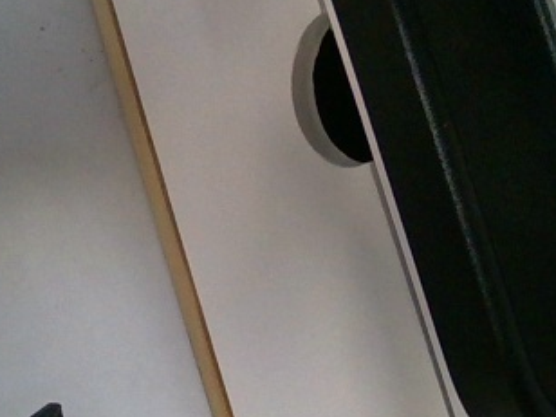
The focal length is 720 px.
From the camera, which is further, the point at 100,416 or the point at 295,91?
the point at 100,416

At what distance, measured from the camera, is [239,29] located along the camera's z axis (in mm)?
210

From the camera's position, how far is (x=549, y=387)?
11.6cm

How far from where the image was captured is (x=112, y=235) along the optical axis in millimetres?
260

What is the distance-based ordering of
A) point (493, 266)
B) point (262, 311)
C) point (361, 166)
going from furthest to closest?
point (262, 311)
point (361, 166)
point (493, 266)

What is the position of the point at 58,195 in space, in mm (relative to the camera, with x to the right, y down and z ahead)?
(-76, -4, 253)

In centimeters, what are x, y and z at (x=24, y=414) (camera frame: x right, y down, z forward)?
(-8.1, 6.6, 22.5)

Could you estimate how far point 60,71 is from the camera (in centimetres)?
26.7

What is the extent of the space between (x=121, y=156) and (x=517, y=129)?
175 mm

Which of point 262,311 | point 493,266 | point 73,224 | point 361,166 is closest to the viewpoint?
point 493,266

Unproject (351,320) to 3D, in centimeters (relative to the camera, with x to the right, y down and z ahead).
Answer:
(2.0, 3.0, 19.0)

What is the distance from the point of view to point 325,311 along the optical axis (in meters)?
0.20

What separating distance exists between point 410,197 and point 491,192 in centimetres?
1.4

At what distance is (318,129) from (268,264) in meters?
0.05

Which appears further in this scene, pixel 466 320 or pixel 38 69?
pixel 38 69

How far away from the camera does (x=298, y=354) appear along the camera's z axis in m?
0.21

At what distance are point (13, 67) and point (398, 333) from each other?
0.550 feet

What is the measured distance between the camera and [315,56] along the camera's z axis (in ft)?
0.63

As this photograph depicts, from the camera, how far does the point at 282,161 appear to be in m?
0.20

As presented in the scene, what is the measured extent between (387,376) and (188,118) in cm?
11.0

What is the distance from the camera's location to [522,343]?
0.379 feet

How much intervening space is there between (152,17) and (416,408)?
0.16m

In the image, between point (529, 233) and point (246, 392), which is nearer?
point (529, 233)
